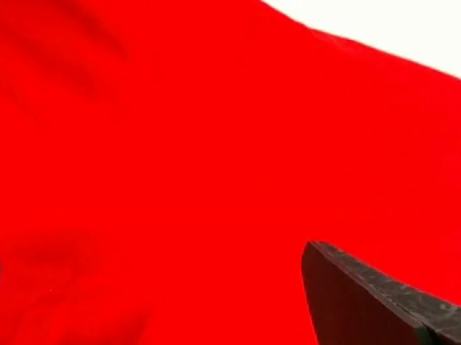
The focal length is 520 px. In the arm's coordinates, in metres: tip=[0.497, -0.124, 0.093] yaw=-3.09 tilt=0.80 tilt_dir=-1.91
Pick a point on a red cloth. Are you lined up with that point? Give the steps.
Red cloth: pixel (91, 109)
Spot straight below the gripper: (93, 211)
Gap right in the image ≈ 0.000 m
Gap up in the image ≈ 0.041 m
Image right, in the arm's axes = (cos(yaw), sin(yaw)) = (cos(-3.09), sin(-3.09)) = (-0.999, -0.052)
Image up, in the arm's axes = (-sin(yaw), cos(yaw)) = (0.052, -0.999)
Move = gap right × image right + gap up × image up = 0.000 × (-0.999, -0.052) + 0.041 × (0.052, -0.999) = (0.002, -0.041) m
Target = tip + move = (0.497, -0.124) + (0.002, -0.041) = (0.499, -0.165) m
Length of the move = √(0.002² + (-0.041)²) = 0.041 m
Lined up (within 0.02 m)? 0.041 ≥ 0.02, so no
